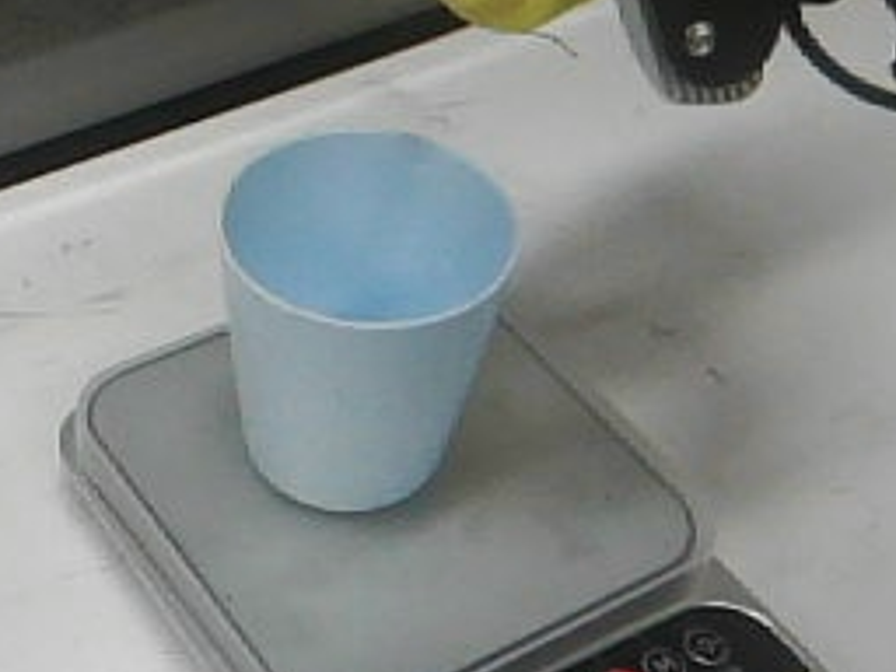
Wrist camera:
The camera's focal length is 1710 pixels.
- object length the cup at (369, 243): 99 mm
